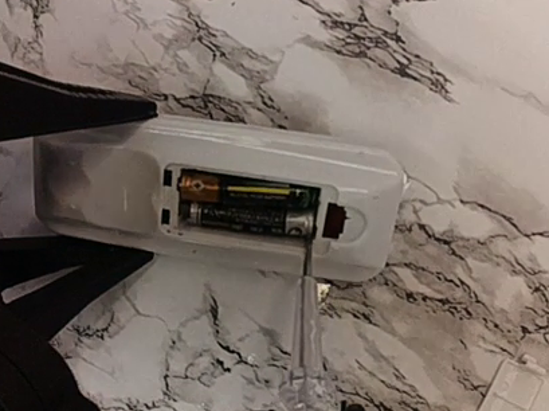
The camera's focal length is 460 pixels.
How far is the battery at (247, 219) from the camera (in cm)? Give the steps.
Real size ≈ 4.2 cm
Edge pixels: (186, 215), (314, 225)
Size in pixels = √((314 − 186)² + (225 − 215)²) = 128 px
Depth = focal length × real size / size in pixels = 460 × 4.2 / 128 = 15.1 cm
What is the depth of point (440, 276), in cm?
17.8
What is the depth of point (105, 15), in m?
0.202
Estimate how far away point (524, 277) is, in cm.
17.9
